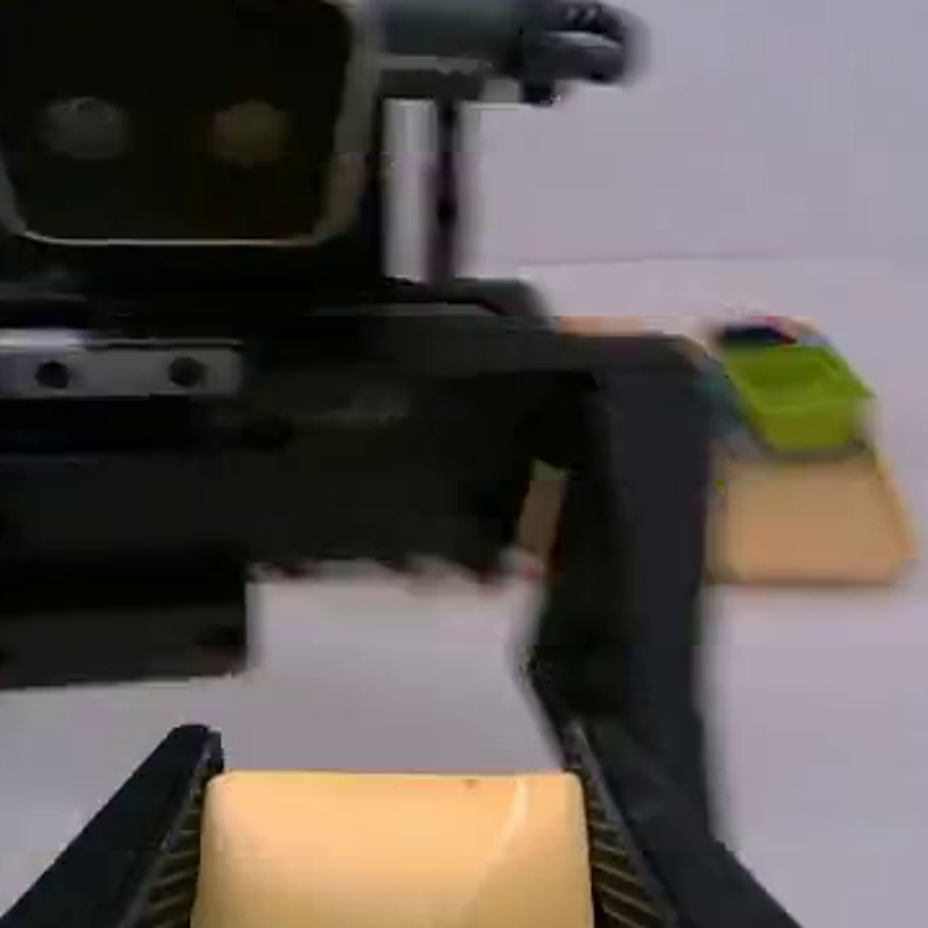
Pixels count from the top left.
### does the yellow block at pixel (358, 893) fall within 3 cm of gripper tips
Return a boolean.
True

